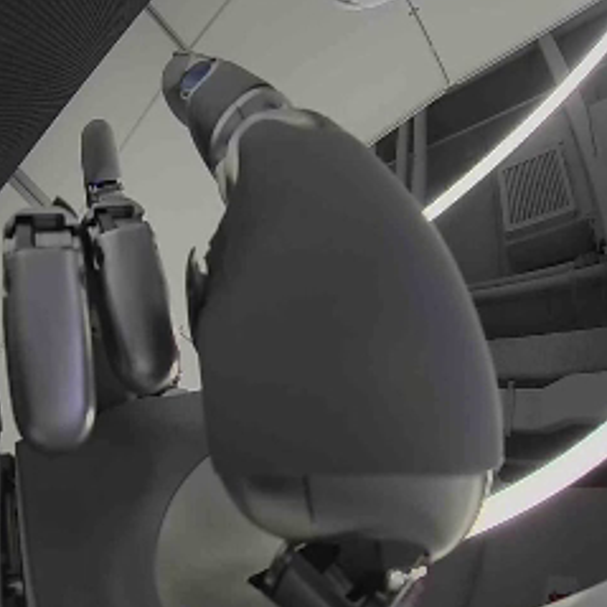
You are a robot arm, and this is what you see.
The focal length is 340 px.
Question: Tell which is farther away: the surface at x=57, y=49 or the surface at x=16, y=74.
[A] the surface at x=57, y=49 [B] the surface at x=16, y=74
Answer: [A]

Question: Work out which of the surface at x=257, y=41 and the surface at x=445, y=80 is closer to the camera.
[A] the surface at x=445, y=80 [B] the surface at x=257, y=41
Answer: [B]

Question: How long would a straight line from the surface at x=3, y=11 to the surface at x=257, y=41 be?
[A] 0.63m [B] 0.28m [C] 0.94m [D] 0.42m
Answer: [C]

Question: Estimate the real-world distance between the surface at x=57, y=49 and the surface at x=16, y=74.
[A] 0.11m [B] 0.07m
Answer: [A]

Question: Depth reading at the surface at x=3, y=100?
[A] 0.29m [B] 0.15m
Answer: [A]

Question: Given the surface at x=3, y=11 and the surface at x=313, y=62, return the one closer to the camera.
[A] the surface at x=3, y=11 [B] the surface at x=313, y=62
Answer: [A]

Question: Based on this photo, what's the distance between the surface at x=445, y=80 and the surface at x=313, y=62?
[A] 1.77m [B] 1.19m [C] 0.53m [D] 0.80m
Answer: [C]

